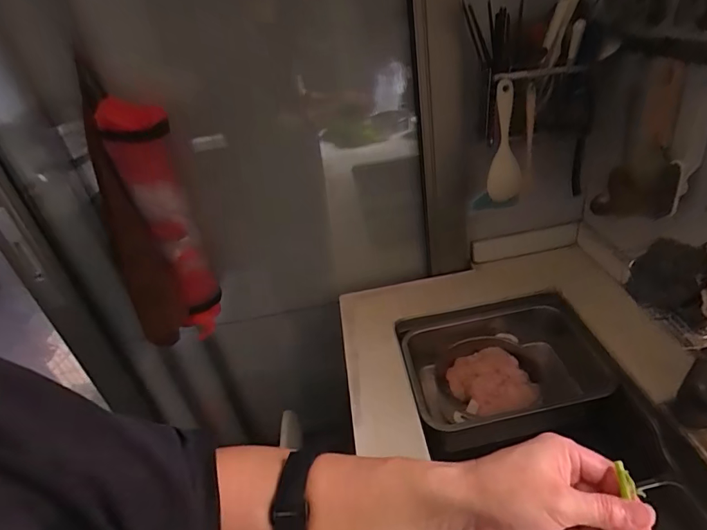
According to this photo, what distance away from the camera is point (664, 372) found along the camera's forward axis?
0.993m

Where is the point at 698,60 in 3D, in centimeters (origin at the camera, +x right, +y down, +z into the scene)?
(56.8, -33.6, 66.5)

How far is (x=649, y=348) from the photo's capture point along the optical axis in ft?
3.289

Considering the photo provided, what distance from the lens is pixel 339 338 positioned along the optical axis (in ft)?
3.497

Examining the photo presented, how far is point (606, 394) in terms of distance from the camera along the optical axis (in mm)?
697

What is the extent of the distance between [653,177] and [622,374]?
38.3 cm

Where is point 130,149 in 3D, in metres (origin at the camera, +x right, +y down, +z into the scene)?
(-0.346, -0.181, 0.721)

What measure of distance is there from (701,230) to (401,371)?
1.760ft

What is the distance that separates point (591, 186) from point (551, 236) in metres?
0.169

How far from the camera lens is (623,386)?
68.8 cm

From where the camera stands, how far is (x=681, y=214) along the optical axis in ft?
2.138

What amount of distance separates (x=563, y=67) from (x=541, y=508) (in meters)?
0.759

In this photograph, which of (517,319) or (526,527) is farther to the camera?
(517,319)

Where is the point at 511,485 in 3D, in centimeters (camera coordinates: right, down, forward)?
(10.9, 15.2, 29.0)

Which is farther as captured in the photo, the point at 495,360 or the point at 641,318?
the point at 641,318

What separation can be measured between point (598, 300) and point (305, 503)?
3.119 feet

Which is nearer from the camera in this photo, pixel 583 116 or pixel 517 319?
pixel 583 116

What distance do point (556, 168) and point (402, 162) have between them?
0.845 meters

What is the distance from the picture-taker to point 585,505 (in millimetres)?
277

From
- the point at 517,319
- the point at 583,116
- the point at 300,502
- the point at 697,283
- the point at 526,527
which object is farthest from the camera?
the point at 517,319

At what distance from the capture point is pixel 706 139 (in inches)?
23.86

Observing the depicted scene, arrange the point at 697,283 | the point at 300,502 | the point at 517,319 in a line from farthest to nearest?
1. the point at 517,319
2. the point at 697,283
3. the point at 300,502

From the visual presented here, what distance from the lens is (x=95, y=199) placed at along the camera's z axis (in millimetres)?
891
